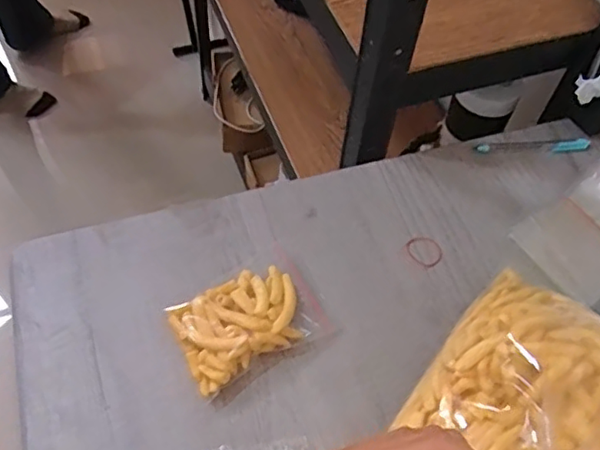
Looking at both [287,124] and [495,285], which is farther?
[287,124]

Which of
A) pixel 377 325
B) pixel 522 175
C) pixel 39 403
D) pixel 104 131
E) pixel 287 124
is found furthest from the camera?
pixel 104 131

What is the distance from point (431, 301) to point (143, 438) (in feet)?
0.910

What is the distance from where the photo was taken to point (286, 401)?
492mm

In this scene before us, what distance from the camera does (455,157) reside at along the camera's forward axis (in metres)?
0.650

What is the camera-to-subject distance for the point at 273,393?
0.494m

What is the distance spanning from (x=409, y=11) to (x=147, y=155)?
1526 millimetres

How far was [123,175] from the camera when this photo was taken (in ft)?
6.491

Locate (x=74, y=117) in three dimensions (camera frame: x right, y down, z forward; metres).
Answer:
(-0.686, -0.326, 1.782)

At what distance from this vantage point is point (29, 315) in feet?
1.682

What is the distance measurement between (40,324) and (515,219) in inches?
18.16

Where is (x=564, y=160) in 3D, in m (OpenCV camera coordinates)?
(0.292, -0.071, 0.648)

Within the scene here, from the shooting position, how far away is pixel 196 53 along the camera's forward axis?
1.785 metres

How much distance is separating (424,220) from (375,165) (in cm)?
8.8

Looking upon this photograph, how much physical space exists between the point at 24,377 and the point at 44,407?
0.033 meters

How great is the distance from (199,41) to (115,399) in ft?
4.752

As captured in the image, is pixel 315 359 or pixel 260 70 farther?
pixel 260 70

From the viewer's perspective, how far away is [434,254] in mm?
576

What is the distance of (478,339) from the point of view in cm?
45.2

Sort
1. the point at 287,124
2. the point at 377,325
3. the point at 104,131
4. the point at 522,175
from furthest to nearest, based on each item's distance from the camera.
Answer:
the point at 104,131 > the point at 287,124 > the point at 522,175 > the point at 377,325

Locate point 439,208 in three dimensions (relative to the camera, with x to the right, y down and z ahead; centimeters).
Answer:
(14.4, -1.7, 60.8)

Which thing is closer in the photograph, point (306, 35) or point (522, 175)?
point (522, 175)

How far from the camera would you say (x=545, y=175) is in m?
0.631
